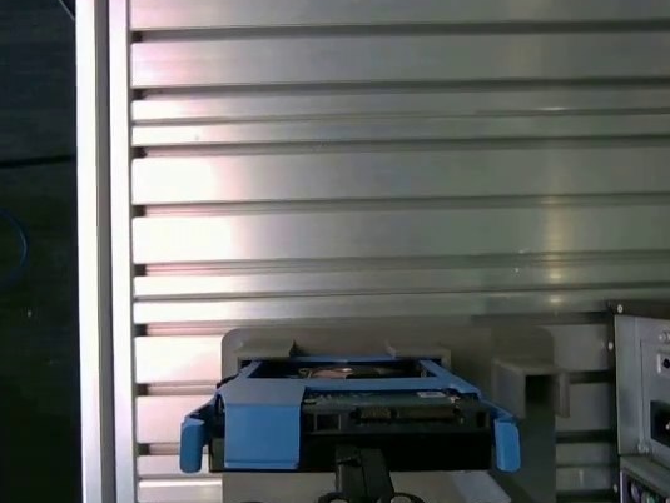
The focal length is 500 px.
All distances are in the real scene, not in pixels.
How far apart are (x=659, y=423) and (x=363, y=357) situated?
183mm

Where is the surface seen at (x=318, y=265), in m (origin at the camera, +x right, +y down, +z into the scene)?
(-0.011, 0.010, 0.332)

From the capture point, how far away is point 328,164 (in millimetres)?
335

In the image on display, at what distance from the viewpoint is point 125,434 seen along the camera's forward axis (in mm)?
321

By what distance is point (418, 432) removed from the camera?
172mm

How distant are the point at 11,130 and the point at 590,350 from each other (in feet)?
4.240

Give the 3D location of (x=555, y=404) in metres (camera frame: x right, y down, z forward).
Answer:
(0.130, 0.091, 0.289)

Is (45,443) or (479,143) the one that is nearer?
(479,143)

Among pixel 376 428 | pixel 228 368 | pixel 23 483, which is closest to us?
pixel 376 428

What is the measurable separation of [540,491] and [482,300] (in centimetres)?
13.0

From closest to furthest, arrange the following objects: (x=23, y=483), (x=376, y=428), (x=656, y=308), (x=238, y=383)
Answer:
1. (x=376, y=428)
2. (x=238, y=383)
3. (x=656, y=308)
4. (x=23, y=483)

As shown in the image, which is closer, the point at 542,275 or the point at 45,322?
the point at 542,275

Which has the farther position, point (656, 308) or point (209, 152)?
point (209, 152)

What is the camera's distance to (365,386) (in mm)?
209

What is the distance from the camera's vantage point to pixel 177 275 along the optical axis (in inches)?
12.99

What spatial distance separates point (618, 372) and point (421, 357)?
141mm

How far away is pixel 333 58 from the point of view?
1.115ft

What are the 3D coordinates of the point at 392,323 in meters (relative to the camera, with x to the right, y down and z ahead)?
(0.038, 0.048, 0.328)

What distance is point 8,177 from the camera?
3.757 feet

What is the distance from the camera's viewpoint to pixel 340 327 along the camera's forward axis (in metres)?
0.327

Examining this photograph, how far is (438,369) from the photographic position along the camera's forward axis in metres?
0.253

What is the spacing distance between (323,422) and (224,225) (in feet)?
0.625

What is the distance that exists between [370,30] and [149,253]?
8.35 inches
